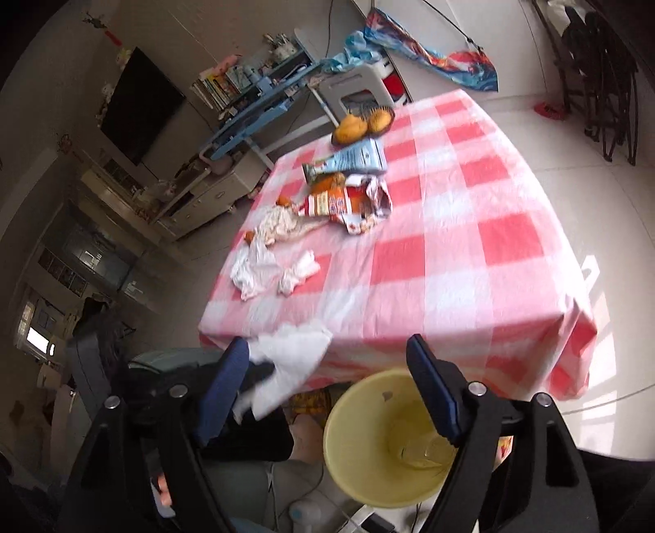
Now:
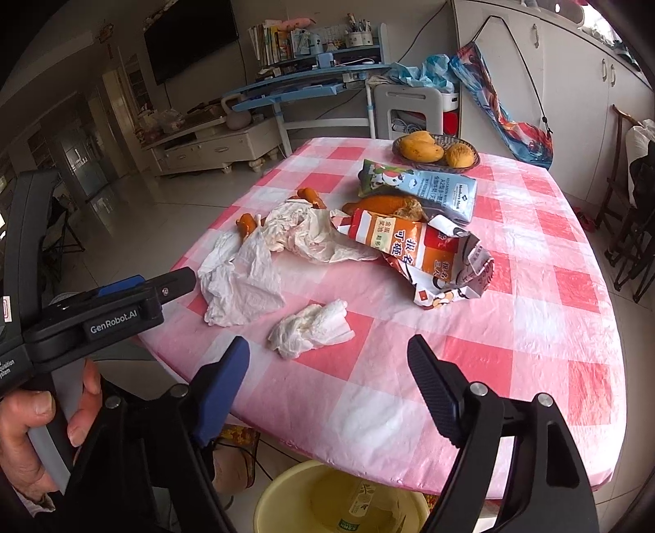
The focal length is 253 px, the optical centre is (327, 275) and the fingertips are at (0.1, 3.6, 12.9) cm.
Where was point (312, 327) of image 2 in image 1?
[294, 270]
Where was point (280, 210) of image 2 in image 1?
[265, 219]
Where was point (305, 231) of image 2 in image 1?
[282, 224]
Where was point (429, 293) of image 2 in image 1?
[356, 224]
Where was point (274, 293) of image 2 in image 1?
[272, 264]
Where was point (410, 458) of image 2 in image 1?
[363, 317]
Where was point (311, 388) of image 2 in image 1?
[304, 303]
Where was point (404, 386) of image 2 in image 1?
[353, 280]
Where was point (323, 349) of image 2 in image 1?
[306, 281]
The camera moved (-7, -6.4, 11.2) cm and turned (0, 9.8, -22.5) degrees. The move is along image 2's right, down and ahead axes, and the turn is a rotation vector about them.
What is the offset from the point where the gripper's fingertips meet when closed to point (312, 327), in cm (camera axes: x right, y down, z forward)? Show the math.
Same point in image 1: (294, 270)
Lens distortion: small
With the camera's turn undone = (294, 270) rotated by (0, -9.8, 22.5) degrees = (254, 249)
Shift in y = 249 − 327 = -78 px
Pixels from centre = 249 − 275 = -26 px
Depth = (focal length × move down − pixels from centre × move ahead) / shift = (253 × (-6.4) − (-26) × 11.2) / (-78) = (-1619.2 − (-291.2)) / (-78) = -1328 / (-78) = 17.0 cm
Right of the camera = (x − centre x) × depth / focal length = (312 − 327) × 17.0 / 253 = -1.0 cm
Down from the camera = (y − centre y) × depth / focal length = (327 − 275) × 17.0 / 253 = 3.5 cm
From the fingertips = (right, down, depth) − fingertips = (-1.0, 3.5, 17.0) − (0.1, 3.6, 12.9) = (-1.1, -0.1, 4.1) cm
Would closing now pinch that exact spot? no
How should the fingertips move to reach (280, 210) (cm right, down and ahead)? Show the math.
Same point in image 1: (265, 219)
Lens distortion: small
With the camera's turn undone = (265, 219) rotated by (0, -9.8, 22.5) degrees = (246, 187)
Shift in x = 246 − 280 = -34 px
Pixels from centre = 246 − 327 = -81 px
Depth = (focal length × move right − pixels from centre × move ahead) / shift = (253 × (-7) − (-81) × 11.2) / (-34) = (-1771 − (-907.2)) / (-34) = -863.8 / (-34) = 25.4 cm
Right of the camera ≈ -4.9 cm
Down from the camera ≈ -6.7 cm
From the fingertips = (right, down, depth) − fingertips = (-4.9, -6.7, 25.4) − (0.1, 3.6, 12.9) = (-5.0, -10.3, 12.5) cm
Would closing now pinch that exact spot? no
